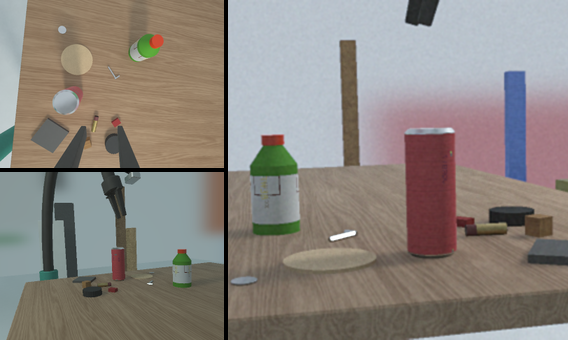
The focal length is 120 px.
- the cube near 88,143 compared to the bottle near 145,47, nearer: The bottle.
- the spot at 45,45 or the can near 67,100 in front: The can near 67,100.
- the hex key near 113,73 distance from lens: 38.5 cm.
